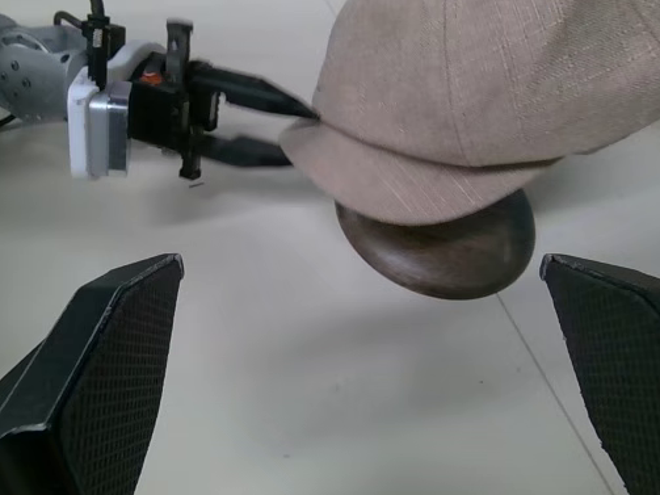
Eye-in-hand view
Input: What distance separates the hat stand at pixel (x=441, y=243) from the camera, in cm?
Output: 38.4 cm, roughly.
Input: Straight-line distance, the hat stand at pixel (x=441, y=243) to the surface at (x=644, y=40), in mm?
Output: About 191 mm apart.
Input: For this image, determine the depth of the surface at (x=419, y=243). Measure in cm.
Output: 37.8 cm, roughly.
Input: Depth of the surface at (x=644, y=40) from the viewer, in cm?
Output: 21.8 cm from the camera.
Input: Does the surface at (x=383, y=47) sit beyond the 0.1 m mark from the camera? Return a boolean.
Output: True
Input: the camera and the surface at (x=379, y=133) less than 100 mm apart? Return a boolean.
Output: False
